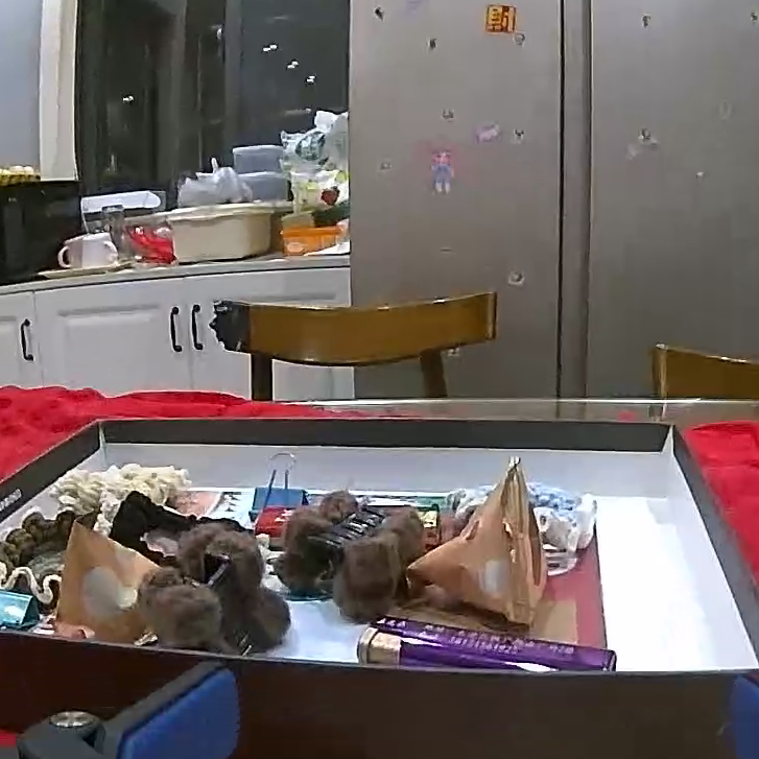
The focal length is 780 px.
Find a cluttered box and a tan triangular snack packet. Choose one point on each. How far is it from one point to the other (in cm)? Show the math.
Cluttered box: at (456, 606), depth ≈ 29.0 cm
Tan triangular snack packet: at (491, 568), depth ≈ 27.4 cm
Difference in the image plane ≈ 2.1 cm
Depth difference = 29.0 − 27.4 = 1.6 cm
Straight-line distance = √(difference in the image plane² + depth difference²) = √(2.1² + 1.6²) = 2.6 cm
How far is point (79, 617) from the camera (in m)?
0.247
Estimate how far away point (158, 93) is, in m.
2.090
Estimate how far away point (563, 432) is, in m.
0.397
